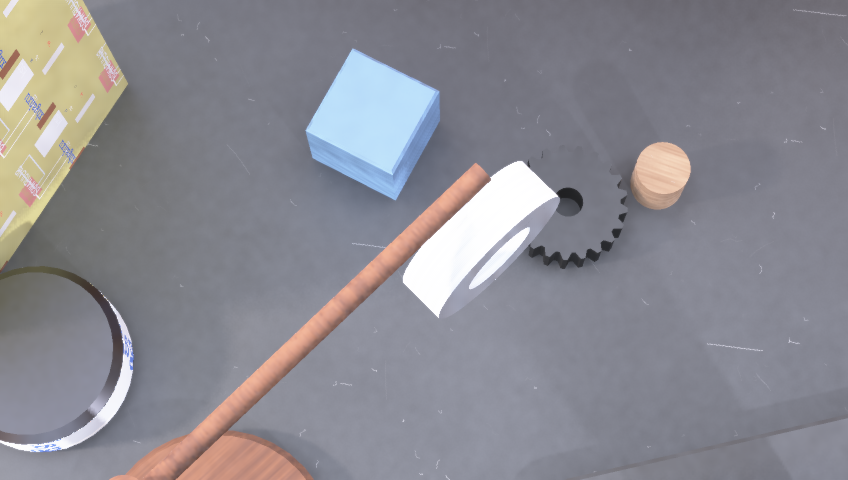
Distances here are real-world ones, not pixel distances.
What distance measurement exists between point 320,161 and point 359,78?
5.7 centimetres

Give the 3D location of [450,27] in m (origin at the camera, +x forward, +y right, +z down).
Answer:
(0.863, 0.014, -0.108)

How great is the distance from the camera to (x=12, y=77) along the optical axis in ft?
2.38

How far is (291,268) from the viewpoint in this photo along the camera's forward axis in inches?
32.78

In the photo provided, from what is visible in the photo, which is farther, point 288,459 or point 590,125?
point 590,125

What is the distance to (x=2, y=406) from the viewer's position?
0.78m

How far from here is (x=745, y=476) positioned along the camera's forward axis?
2.606 ft

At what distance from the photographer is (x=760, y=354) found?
0.82m

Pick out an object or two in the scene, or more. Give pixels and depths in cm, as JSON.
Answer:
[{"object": "cylinder", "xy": [660, 175], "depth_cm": 81.2}, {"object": "gear", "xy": [591, 200], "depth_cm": 82.0}]

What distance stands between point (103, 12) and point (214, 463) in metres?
0.24

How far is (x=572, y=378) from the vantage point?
817 millimetres

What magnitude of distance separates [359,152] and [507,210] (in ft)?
0.69

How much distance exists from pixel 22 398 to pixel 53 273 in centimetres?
6.1

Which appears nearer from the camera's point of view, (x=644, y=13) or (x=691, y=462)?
(x=691, y=462)

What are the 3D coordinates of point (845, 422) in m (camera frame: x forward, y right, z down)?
(0.800, 0.199, 0.086)

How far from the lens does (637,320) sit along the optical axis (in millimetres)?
824

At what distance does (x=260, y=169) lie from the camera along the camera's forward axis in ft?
2.77
